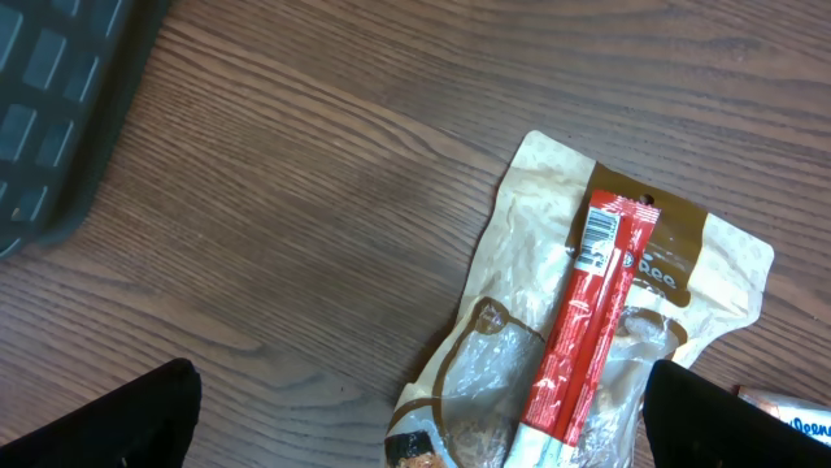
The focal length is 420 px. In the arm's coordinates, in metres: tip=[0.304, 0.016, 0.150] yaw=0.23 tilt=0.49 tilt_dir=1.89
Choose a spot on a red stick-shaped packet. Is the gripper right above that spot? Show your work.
Red stick-shaped packet: pixel (621, 220)
Going straight down, the gripper lands at: (426, 300)
Error right in the image: about 0.099 m
Error up in the image: about 0.047 m
Image right, in the arm's axes = (cos(yaw), sin(yaw)) = (cos(0.23), sin(0.23)) = (0.974, 0.228)
Image up, in the arm's axes = (-sin(yaw), cos(yaw)) = (-0.228, 0.974)
Move = error right * image right + error up * image up = 0.099 * (0.974, 0.228) + 0.047 * (-0.228, 0.974) = (0.086, 0.068) m
Goal = tip + move = (0.304, 0.016) + (0.086, 0.068) = (0.390, 0.084) m
Length of the move = sqrt(0.086^2 + 0.068^2) = 0.110 m
Lined up (within 0.02 m)? 0.110 >= 0.02, so no
